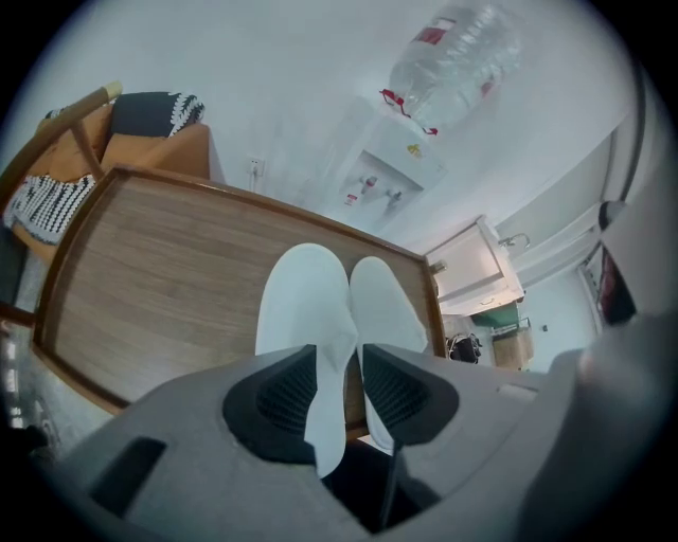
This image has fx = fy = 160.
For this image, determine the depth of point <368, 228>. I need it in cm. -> 63.5cm
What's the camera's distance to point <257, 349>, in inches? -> 5.7in
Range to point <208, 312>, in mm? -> 137mm
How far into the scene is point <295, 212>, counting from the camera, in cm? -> 22.9cm
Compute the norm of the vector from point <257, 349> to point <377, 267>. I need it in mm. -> 203mm
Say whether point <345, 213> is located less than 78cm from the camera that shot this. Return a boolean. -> true
